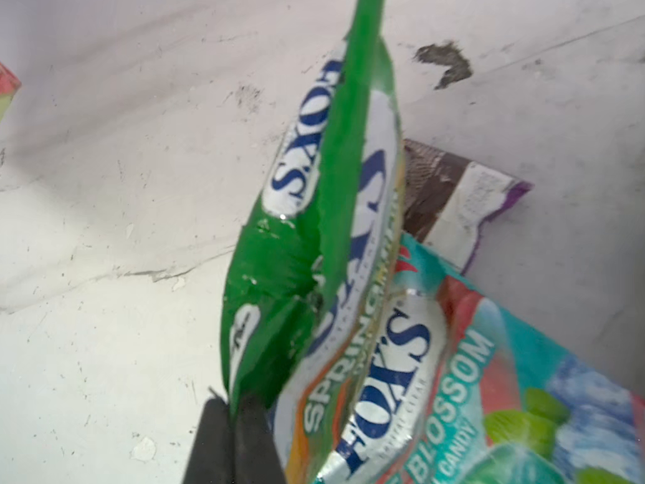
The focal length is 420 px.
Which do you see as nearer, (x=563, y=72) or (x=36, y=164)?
(x=563, y=72)

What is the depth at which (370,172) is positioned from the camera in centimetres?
10.4

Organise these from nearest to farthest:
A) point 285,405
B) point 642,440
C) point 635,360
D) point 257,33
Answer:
1. point 285,405
2. point 642,440
3. point 635,360
4. point 257,33

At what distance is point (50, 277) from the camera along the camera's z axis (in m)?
0.290

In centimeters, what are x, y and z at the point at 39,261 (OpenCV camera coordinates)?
(-22.0, 1.6, 29.3)

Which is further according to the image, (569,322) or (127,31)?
(127,31)

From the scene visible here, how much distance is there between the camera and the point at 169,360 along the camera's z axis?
10.30 inches

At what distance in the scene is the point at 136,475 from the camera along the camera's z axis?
0.839ft

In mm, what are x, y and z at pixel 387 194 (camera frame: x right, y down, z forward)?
(15, -12, 112)

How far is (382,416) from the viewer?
21.1 centimetres

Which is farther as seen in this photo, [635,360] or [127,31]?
[127,31]

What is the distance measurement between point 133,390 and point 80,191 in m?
0.145

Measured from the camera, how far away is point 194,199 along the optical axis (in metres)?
0.274

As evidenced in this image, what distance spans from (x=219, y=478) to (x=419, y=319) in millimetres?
147

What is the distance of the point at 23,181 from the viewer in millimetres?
308

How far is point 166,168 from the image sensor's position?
0.282 metres

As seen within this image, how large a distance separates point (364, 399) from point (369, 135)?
0.143m

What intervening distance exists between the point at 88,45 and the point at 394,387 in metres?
0.335

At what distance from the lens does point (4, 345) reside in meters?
0.289

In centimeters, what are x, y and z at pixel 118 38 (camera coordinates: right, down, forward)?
(-17.1, -16.0, 30.8)

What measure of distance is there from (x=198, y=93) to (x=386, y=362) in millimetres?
204

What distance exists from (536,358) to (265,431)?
0.455 ft

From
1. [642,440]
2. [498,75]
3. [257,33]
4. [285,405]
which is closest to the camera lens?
[285,405]
